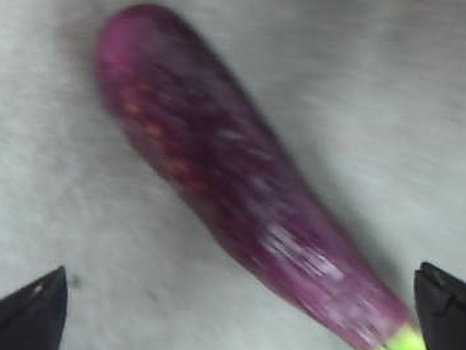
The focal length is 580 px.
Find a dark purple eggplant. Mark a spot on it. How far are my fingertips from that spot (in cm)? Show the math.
Where the fingertips would meet: pixel (243, 284), depth ≈ 13.3 cm
Dark purple eggplant: pixel (180, 106), depth ≈ 18.5 cm
Forward = object depth − fingertip depth = 18.5 − 13.3 = 5.2 cm
Right of the fingertips ≈ -2.0 cm
Down from the fingertips ≈ -4.6 cm
Distance = √(forward² + right² + down²) = √(5.2² + (-2.0)² + (-4.6)²) = 7.2 cm
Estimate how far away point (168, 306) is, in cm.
22.5
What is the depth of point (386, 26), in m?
0.23
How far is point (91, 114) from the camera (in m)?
0.21
